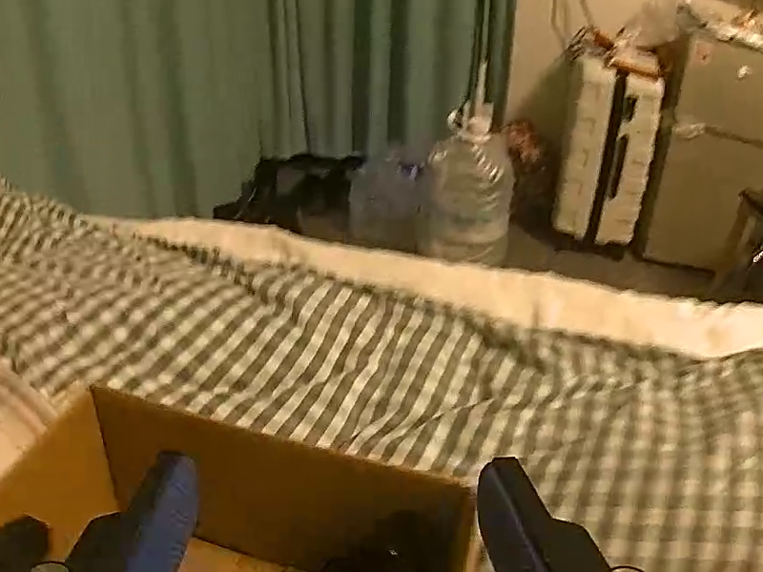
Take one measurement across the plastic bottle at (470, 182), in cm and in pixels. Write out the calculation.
Real size ≈ 24.9 cm
Endpoints: (427, 180), (512, 185)
Size in pixels = √((512 − 427)² + (185 − 180)²) = 85 px
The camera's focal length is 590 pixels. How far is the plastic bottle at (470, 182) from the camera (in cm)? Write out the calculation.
Distance from the camera = focal length × real size ÷ size in pixels = 590 × 24.9 ÷ 85 = 172.8 cm
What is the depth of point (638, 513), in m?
0.297
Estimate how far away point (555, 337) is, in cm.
48.8
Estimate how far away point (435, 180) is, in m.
1.654
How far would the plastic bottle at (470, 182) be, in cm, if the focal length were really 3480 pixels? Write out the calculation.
Distance from the camera = focal length × real size ÷ size in pixels = 3480 × 24.9 ÷ 85 = 1019.4 cm
